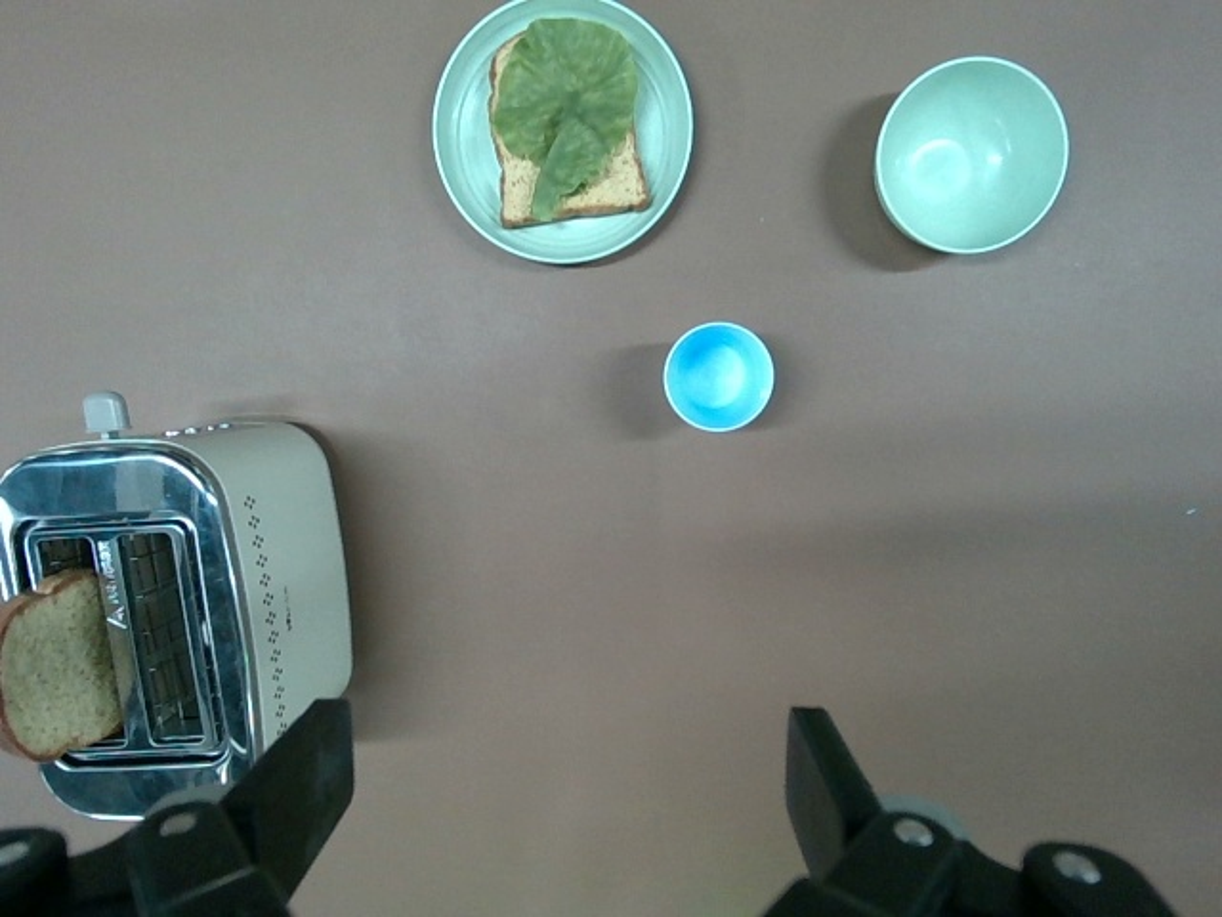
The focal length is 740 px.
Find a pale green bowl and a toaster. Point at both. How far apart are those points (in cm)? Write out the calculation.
Pale green bowl: pixel (974, 142), depth ~ 56.1 cm
Toaster: pixel (205, 526), depth ~ 45.6 cm
Offset across the image ~ 60.0 cm
Depth offset = 56.1 - 45.6 = 10.5 cm
Distance = sqrt(offset across the image**2 + depth offset**2) = sqrt(60.0**2 + 10.5**2) = 60.9 cm
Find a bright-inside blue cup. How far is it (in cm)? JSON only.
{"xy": [718, 371], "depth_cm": 59.1}
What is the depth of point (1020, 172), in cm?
54.9
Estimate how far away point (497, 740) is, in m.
0.657
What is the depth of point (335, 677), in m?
0.594
